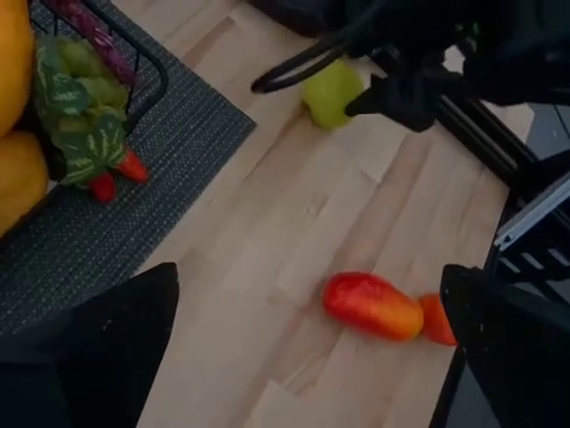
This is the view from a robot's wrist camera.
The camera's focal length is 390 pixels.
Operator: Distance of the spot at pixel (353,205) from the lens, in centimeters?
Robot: 47.6
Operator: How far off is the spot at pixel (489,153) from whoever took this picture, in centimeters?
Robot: 59.5
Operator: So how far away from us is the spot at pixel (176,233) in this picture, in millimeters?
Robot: 379
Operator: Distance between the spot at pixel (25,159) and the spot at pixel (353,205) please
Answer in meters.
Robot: 0.342
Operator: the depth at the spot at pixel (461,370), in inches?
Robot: 18.7
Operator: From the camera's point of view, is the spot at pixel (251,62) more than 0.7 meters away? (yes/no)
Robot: no
